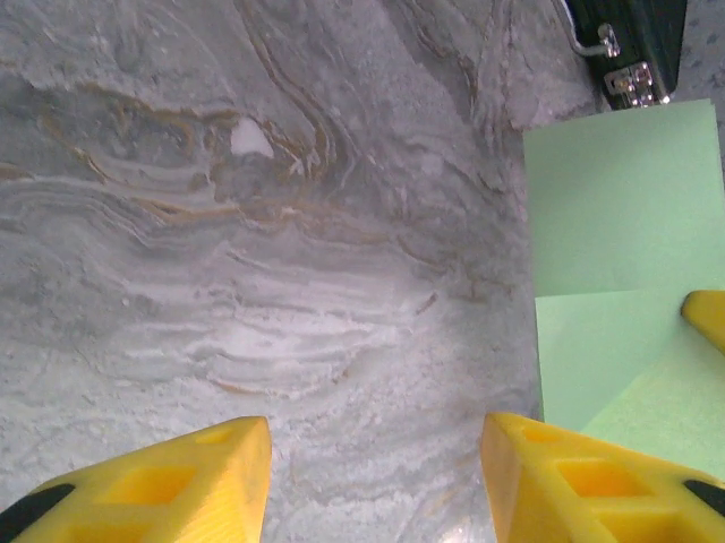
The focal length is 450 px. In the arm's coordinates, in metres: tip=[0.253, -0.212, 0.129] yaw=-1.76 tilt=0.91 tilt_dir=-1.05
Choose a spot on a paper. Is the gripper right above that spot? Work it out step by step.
Paper: at (628, 200)
Spot straight below the gripper: (172, 380)
Error right in the image ≈ 0.201 m
Error up in the image ≈ 0.088 m
Image right, in the arm's axes = (cos(yaw), sin(yaw)) = (cos(-1.76), sin(-1.76)) = (-0.188, -0.982)
Image up, in the arm's axes = (-sin(yaw), cos(yaw)) = (0.982, -0.188)
Move = error right × image right + error up × image up = 0.201 × (-0.188, -0.982) + 0.088 × (0.982, -0.188) = (0.049, -0.214) m
Target = tip + move = (0.253, -0.212) + (0.049, -0.214) = (0.302, -0.426) m
Length of the move = √(0.049² + (-0.214)²) = 0.220 m
Lined up (within 0.02 m)? 0.220 ≥ 0.02, so no
